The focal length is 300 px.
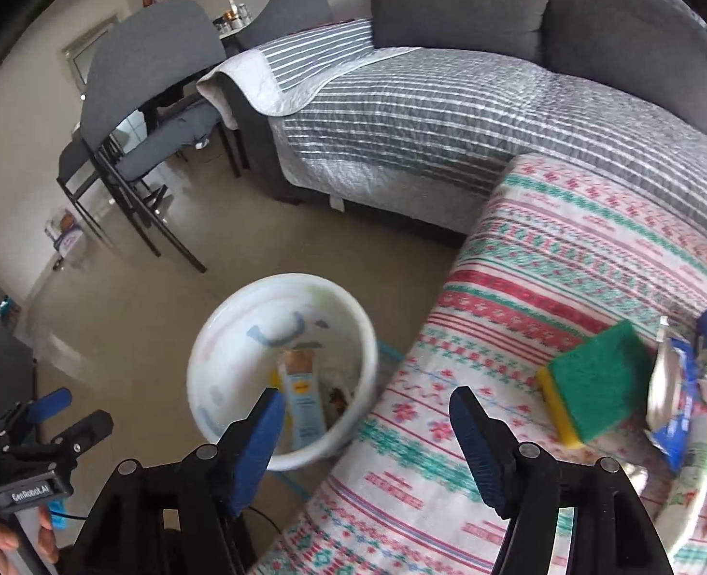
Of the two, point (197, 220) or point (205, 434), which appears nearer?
point (205, 434)

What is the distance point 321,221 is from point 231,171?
2.536 ft

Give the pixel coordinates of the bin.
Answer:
(279, 362)

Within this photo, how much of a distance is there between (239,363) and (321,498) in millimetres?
202

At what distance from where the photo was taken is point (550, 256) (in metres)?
0.224

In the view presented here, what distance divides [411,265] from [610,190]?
46.9 centimetres

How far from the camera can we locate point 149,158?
0.617 m

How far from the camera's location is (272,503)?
0.423 meters

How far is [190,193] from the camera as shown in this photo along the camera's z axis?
4.280 feet

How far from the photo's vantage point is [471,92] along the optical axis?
375mm

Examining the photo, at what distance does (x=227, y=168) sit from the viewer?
4.409 feet

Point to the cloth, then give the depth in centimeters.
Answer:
(511, 265), 22.8 centimeters

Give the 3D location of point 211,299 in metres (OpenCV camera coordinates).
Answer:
(-0.399, 0.028, 0.769)

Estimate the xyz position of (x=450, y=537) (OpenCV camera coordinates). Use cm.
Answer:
(5.6, 14.5, 12.1)

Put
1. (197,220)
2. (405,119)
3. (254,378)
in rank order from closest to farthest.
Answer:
(254,378)
(405,119)
(197,220)

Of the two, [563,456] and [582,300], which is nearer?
[563,456]

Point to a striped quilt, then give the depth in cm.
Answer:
[438, 110], 39.7 cm

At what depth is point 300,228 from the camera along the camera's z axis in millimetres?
852

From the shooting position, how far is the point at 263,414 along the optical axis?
0.091 meters

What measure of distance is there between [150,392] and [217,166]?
4.026 ft
